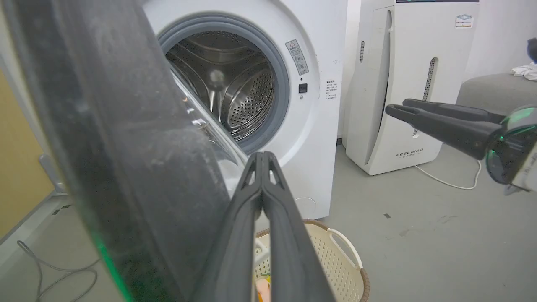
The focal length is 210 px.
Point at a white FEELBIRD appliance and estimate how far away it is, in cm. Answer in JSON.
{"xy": [403, 84], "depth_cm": 72.1}
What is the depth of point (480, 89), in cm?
106.3
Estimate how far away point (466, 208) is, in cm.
72.1
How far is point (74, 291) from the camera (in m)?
0.57
